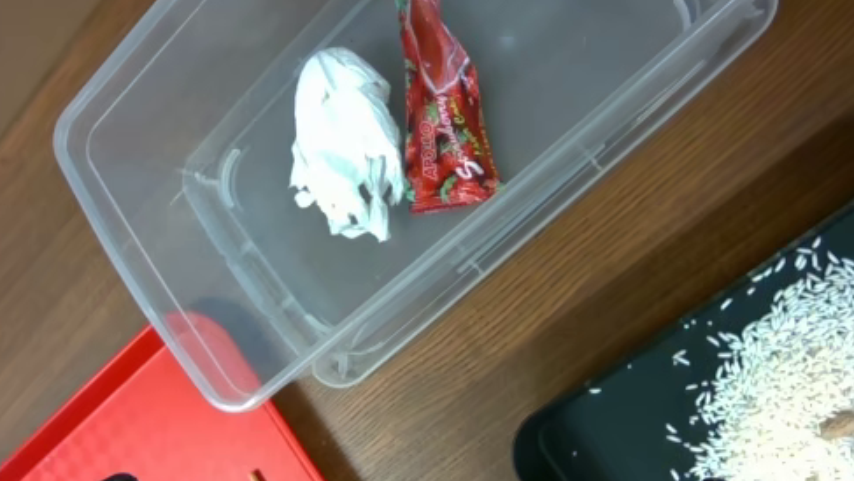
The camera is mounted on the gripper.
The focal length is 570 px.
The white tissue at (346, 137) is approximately 6.2 centimetres in width.
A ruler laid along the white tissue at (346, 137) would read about 10.3 centimetres.
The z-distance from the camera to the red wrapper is 31.1 centimetres.
